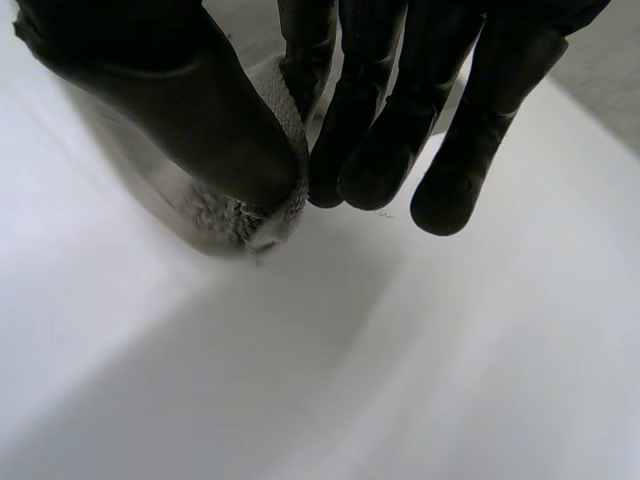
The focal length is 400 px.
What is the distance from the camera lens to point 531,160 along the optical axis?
1.261ft

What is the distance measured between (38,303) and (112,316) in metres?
0.029

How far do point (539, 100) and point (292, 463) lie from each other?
488mm

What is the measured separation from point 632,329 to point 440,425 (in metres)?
0.213

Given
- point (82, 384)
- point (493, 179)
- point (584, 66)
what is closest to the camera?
point (82, 384)

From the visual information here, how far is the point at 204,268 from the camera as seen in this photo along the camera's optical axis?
199 millimetres

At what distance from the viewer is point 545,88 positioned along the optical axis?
497 millimetres

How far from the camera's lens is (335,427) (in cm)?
18.5

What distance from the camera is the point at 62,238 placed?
181 mm

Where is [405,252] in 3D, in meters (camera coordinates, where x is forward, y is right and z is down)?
(0.257, 0.058, 0.010)

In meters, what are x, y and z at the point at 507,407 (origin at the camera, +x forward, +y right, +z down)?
(0.226, 0.111, 0.099)

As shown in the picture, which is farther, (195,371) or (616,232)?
(616,232)

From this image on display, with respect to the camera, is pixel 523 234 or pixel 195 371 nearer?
pixel 195 371

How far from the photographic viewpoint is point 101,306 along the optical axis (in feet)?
0.568

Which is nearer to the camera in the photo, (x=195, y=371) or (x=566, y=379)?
(x=195, y=371)

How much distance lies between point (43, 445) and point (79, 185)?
116 mm

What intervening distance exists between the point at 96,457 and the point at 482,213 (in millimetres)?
286

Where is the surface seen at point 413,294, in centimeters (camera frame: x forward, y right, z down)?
(24.2, 6.0, 3.5)

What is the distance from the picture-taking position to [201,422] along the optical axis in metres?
0.166

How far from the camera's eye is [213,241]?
0.207 meters

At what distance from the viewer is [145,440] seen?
0.156 meters

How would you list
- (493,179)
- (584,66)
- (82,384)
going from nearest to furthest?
(82,384), (493,179), (584,66)

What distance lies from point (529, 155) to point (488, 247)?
6.25 inches
